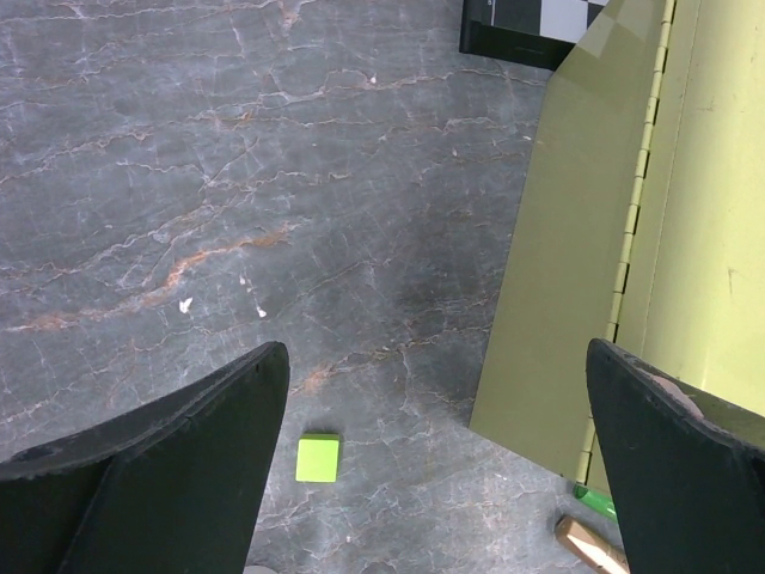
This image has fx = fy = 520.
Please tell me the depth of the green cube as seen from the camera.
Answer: 31.4 centimeters.
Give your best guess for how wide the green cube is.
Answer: 2.4 centimeters.
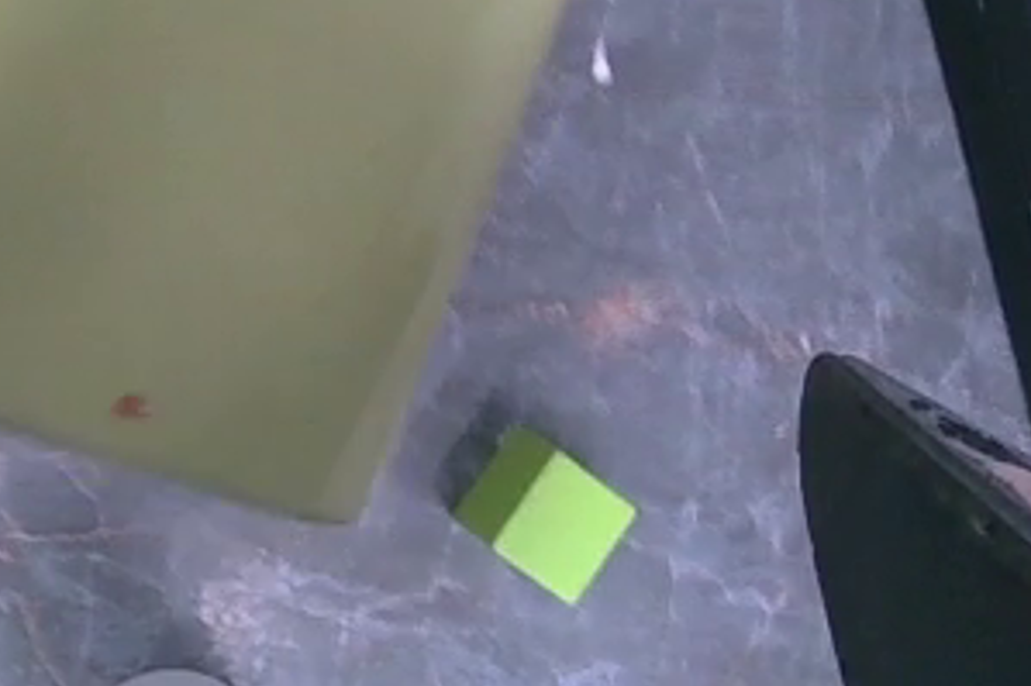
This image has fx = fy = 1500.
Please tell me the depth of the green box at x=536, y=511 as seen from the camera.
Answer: 31.2 centimeters.
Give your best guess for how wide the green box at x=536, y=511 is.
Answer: 3.2 centimeters.
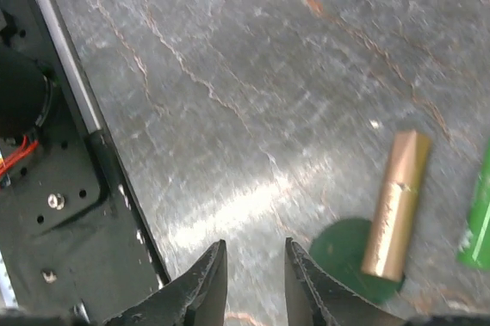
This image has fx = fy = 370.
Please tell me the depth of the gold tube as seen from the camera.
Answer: 18.9 centimeters.
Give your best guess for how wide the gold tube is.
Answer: 1.9 centimeters.
